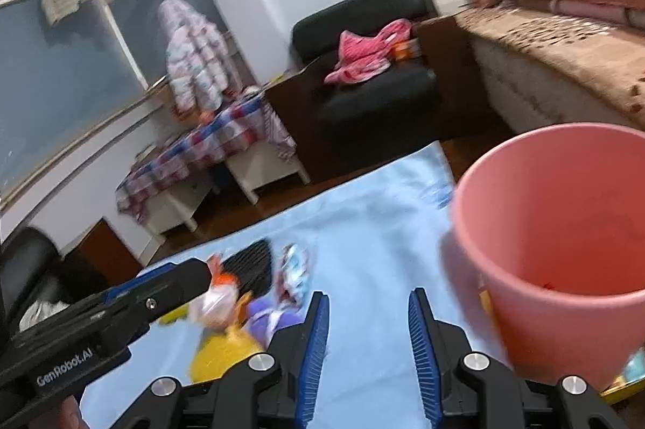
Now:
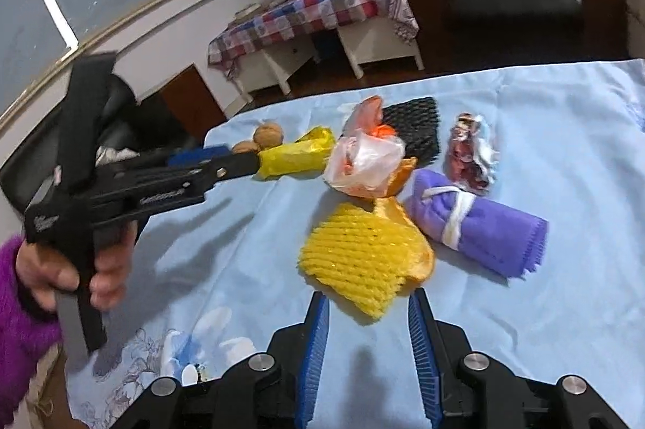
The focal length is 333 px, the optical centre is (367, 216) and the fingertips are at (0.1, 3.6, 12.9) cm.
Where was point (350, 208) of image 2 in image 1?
[213, 338]
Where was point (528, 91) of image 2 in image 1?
[337, 211]
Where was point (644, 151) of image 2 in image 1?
[425, 232]
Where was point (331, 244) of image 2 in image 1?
[203, 365]
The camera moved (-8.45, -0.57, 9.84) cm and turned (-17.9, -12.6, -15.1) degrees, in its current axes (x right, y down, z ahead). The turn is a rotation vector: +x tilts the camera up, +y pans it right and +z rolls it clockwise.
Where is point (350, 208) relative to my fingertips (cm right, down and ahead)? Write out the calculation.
In image 1: (213, 338)
Lens distortion: too large to triangulate
Depth ≈ 22.9 cm
Right of the camera = (x - centre x) · depth / focal length = (350 - 367) · 22.9 / 333 = -1.2 cm
Down from the camera = (y - centre y) · depth / focal length = (208 - 216) · 22.9 / 333 = -0.6 cm
Offset = (right, down, depth) - fingertips = (-1.2, -0.6, 22.9) - (0.1, 3.6, 12.9) = (-1.3, -4.2, 10.0) cm
Between the fingers? no
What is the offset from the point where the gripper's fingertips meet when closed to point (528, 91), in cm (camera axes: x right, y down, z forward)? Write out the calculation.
In image 1: (337, 211)
Lens distortion: too large to triangulate
Depth ≈ 27.0 cm
Right of the camera ≈ 15.1 cm
Down from the camera ≈ -11.8 cm
Offset = (right, down, depth) - fingertips = (15.1, -11.8, 27.0) - (0.1, 3.6, 12.9) = (15.0, -15.4, 14.1) cm
Between the fingers? no
